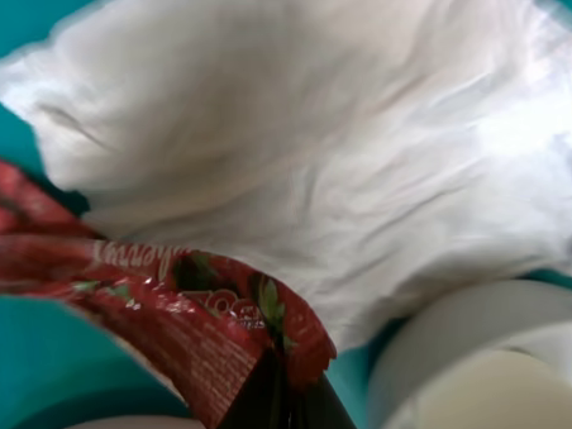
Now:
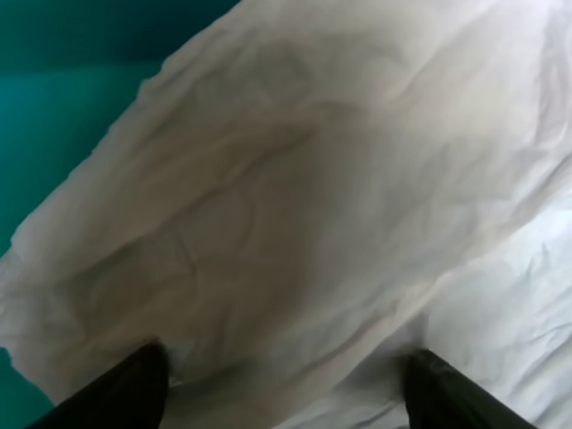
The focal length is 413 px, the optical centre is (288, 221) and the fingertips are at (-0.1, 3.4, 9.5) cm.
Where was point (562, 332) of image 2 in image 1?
[402, 209]
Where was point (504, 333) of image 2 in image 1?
[366, 202]
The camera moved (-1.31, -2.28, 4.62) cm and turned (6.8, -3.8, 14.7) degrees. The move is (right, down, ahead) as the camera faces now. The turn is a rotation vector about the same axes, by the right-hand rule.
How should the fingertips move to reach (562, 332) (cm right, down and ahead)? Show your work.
In image 1: (402, 209)
Lens distortion: small
Without the rotation = (402, 209) rotated by (-6.8, 3.8, -14.7) degrees = (431, 225)
Parallax in x = 431 - 562 = -131 px
Pixels from centre = 431 - 288 = 143 px
Depth = (focal length * move right - pixels from centre * move ahead) / parallax = (413 * (-1.31) - 143 * 4.62) / (-131) = (-541.03 - 660.66) / (-131) = -1201.69 / (-131) = 9.2 cm
Right of the camera = (x - centre x) * depth / focal length = (562 - 288) * 9.2 / 413 = 6.1 cm
Down from the camera = (y - centre y) * depth / focal length = (332 - 221) * 9.2 / 413 = 2.5 cm
From the fingertips = (right, down, depth) - fingertips = (6.1, 2.5, 9.2) - (-0.1, 3.4, 9.5) = (6.2, -0.9, -0.3) cm
Between the fingers? no
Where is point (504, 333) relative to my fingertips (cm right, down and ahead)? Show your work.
In image 1: (366, 202)
Lens distortion: small
Without the rotation = (366, 202) rotated by (-6.8, 3.8, -14.7) degrees = (393, 228)
Parallax in x = 393 - 504 = -111 px
Pixels from centre = 393 - 288 = 105 px
Depth = (focal length * move right - pixels from centre * move ahead) / parallax = (413 * (-1.31) - 105 * 4.62) / (-111) = (-541.03 - 485.1) / (-111) = -1026.13 / (-111) = 9.2 cm
Right of the camera = (x - centre x) * depth / focal length = (504 - 288) * 9.2 / 413 = 4.8 cm
Down from the camera = (y - centre y) * depth / focal length = (333 - 221) * 9.2 / 413 = 2.5 cm
From the fingertips = (right, down, depth) - fingertips = (4.8, 2.5, 9.2) - (-0.1, 3.4, 9.5) = (4.9, -0.9, -0.3) cm
Between the fingers? maybe
